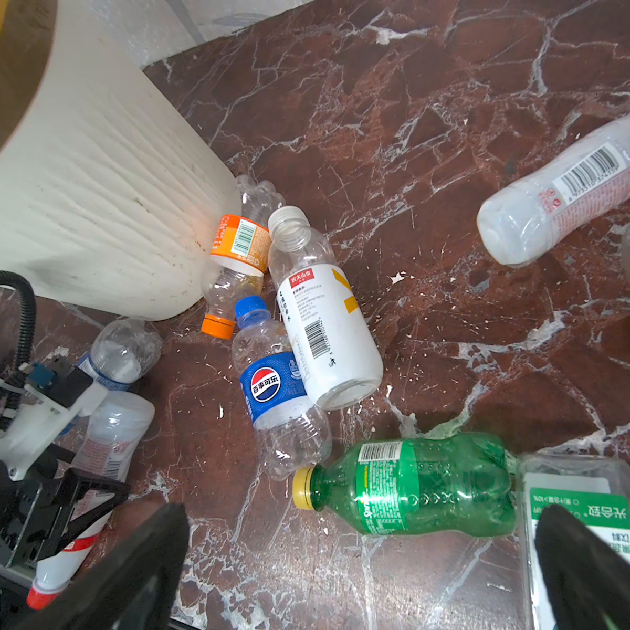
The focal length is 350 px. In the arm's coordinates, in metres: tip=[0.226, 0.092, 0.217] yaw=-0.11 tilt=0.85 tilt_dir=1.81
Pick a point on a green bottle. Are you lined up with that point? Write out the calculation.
Green bottle: pixel (416, 479)
Going straight down, the gripper lands at: (446, 474)
Error right in the picture ≈ -0.020 m
Error up in the picture ≈ -0.004 m
Picture right, in the arm's axes = (cos(yaw), sin(yaw)) = (cos(-0.11), sin(-0.11)) = (0.994, -0.110)
Picture up, in the arm's axes = (-sin(yaw), cos(yaw)) = (0.110, 0.994)
Move = error right · picture right + error up · picture up = -0.020 · (0.994, -0.110) + (-0.004) · (0.110, 0.994) = (-0.020, -0.002) m
Target = tip + move = (0.226, 0.092) + (-0.020, -0.002) = (0.206, 0.090) m
Length of the move = √((-0.020)² + (-0.002)²) = 0.02010 m
Lined up (within 0.02 m)? 0.02010 ≥ 0.02, so no
